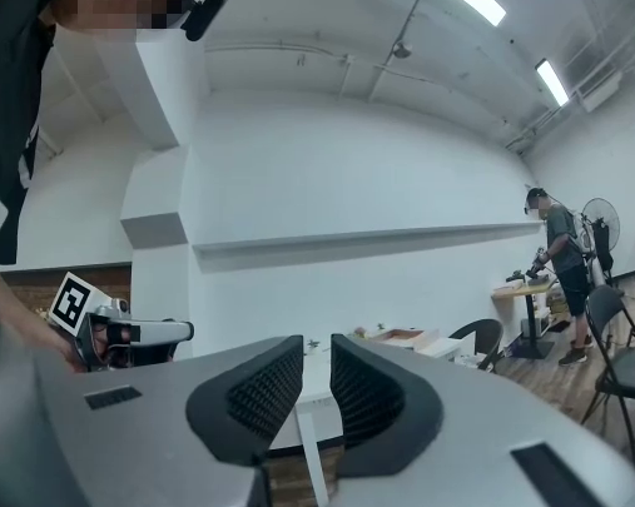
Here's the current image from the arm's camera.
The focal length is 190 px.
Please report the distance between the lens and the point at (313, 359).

98.6 cm.

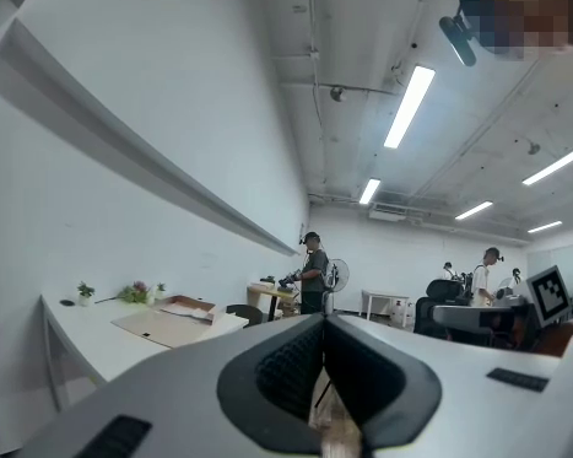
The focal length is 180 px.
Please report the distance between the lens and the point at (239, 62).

113.4 cm.

